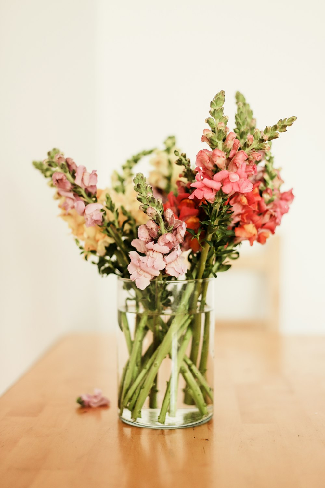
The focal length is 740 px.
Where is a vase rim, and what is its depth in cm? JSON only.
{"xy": [171, 281], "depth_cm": 94.4}
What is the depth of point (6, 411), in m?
1.061
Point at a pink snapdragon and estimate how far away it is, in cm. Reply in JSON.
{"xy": [157, 251], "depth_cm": 87.9}
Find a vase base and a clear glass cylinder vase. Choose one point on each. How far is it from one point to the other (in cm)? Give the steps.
Vase base: at (169, 421), depth ≈ 97.6 cm
Clear glass cylinder vase: at (165, 352), depth ≈ 96.1 cm
Offset in the image plane ≈ 9.4 cm
Depth offset = 97.6 - 96.1 = 1.5 cm
Total distance = √(offset in the image plane² + depth offset²) = √(9.4² + 1.5²) = 9.5 cm
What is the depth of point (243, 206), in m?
0.935
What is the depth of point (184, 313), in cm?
96.6
